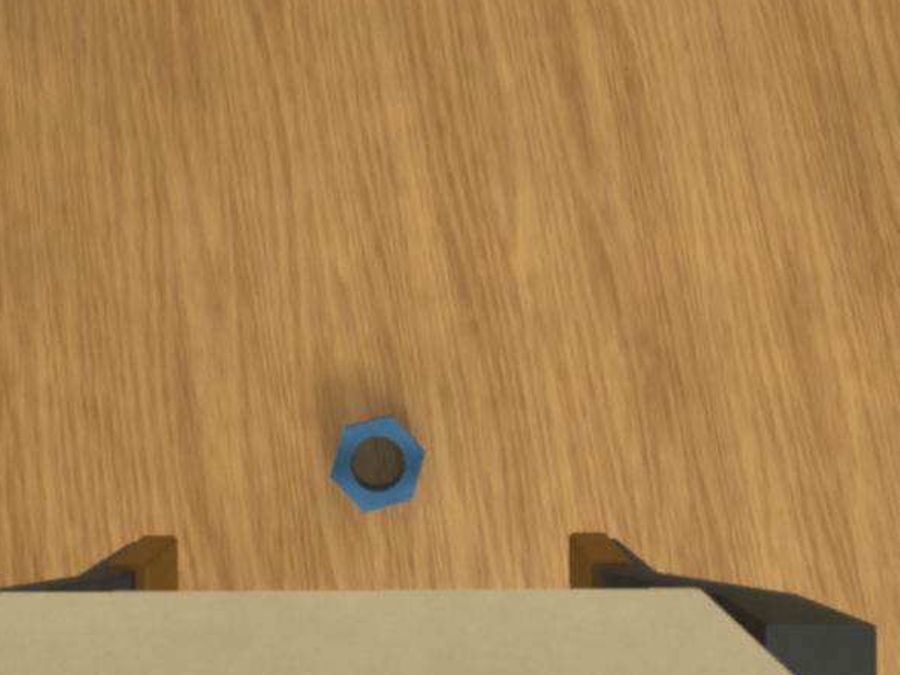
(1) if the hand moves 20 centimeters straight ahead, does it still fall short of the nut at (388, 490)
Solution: nope
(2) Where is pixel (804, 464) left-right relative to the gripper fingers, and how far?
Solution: 17.3 centimeters right
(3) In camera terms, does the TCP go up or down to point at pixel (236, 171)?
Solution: up
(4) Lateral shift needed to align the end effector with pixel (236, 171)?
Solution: 6.5 centimeters left
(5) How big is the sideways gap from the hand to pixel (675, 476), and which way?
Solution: 11.7 centimeters right
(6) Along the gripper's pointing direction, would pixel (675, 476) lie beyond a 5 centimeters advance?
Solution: yep
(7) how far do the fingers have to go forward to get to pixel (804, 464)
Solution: 11.9 centimeters
